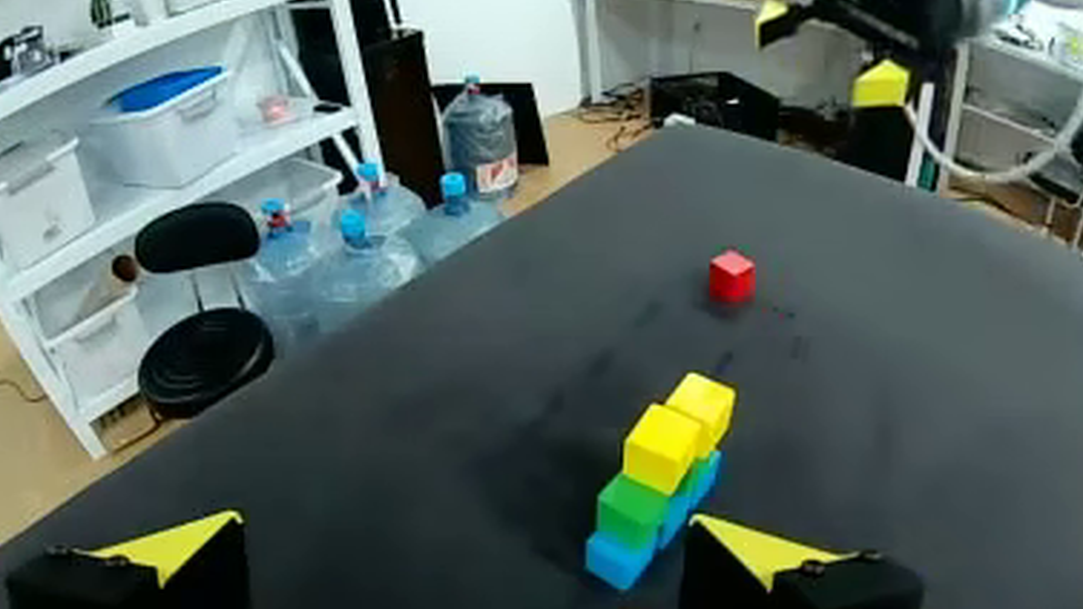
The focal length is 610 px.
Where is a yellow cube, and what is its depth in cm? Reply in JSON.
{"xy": [659, 449], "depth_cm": 28.4}
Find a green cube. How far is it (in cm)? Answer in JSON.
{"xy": [636, 507], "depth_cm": 29.1}
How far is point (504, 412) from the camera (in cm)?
43.9
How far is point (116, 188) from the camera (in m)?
1.45
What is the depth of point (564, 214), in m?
0.66
